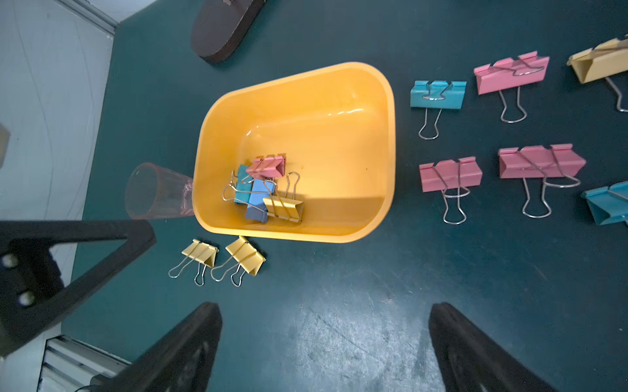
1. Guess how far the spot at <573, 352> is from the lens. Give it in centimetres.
I'd estimate 17.3 centimetres.
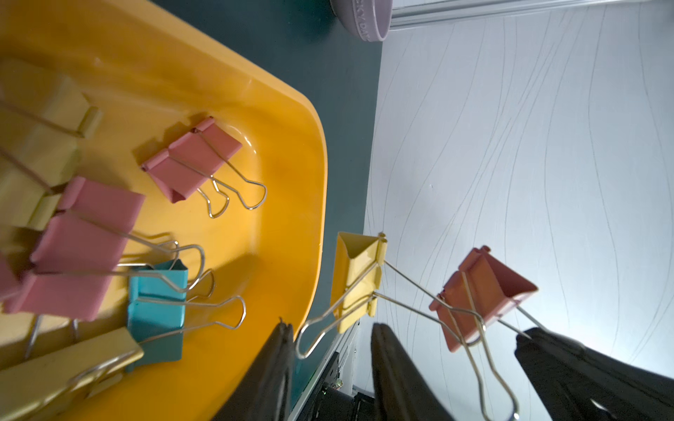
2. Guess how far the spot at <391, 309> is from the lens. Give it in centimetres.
I'd estimate 67.2 centimetres.
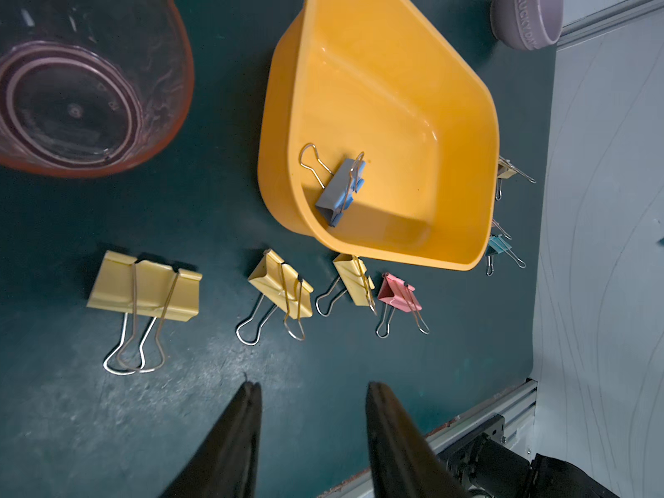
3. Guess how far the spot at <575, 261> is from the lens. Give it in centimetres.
I'd estimate 61.5 centimetres.
